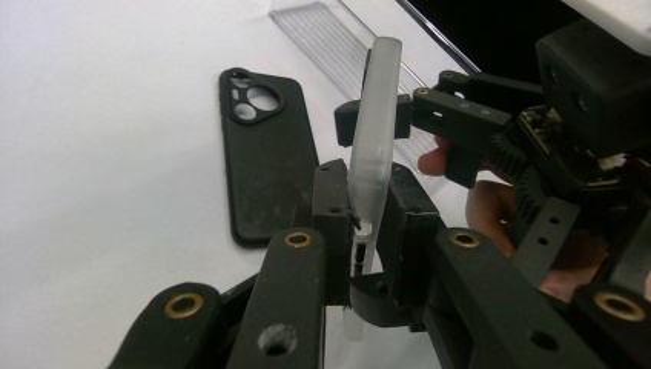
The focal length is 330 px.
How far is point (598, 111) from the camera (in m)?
0.11
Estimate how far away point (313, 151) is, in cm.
28.6
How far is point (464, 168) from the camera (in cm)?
18.4
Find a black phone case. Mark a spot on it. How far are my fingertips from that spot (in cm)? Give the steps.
Where the fingertips would meet: pixel (355, 190), depth: about 11.2 cm
Black phone case: pixel (269, 149), depth: about 26.8 cm
Ahead = object depth - fingertip depth = 26.8 - 11.2 = 15.6 cm
Right of the fingertips: about -5.5 cm
Down from the fingertips: about -3.0 cm
Distance = sqrt(ahead^2 + right^2 + down^2) = sqrt(15.6^2 + (-5.5)^2 + (-3.0)^2) = 16.8 cm
